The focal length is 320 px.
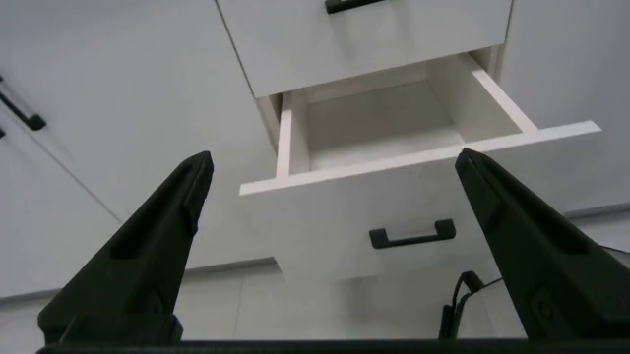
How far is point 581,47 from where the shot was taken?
18.46 inches

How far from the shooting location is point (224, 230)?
2.309 feet

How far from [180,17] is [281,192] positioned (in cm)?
27.3

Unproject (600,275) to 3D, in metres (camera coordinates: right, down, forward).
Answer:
(0.064, 0.020, 0.072)

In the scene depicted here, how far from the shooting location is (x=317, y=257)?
17.29 inches

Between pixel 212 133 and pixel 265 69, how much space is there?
0.146 m

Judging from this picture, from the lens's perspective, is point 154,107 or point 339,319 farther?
point 339,319

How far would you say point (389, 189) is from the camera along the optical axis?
1.180 ft

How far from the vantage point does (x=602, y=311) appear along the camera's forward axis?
6.6 cm

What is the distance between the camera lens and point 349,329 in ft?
2.424

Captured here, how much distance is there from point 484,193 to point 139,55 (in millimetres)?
492

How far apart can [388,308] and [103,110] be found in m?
0.692

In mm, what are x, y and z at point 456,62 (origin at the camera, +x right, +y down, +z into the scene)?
(238, -204, 541)

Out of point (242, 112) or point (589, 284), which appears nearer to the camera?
point (589, 284)

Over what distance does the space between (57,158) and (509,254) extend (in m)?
0.692

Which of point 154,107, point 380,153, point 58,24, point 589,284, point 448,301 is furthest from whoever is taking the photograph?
point 448,301

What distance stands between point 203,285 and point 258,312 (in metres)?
0.182

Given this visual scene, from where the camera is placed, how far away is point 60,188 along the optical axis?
0.607 metres

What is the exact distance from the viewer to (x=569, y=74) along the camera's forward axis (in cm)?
49.6

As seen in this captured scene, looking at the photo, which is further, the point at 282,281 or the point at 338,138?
the point at 282,281

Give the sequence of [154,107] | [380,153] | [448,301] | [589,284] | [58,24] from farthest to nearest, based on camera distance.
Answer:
[448,301] > [380,153] > [154,107] > [58,24] > [589,284]

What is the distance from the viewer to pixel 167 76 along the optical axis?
0.471m

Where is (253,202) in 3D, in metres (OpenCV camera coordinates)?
(-0.069, 0.021, 0.366)
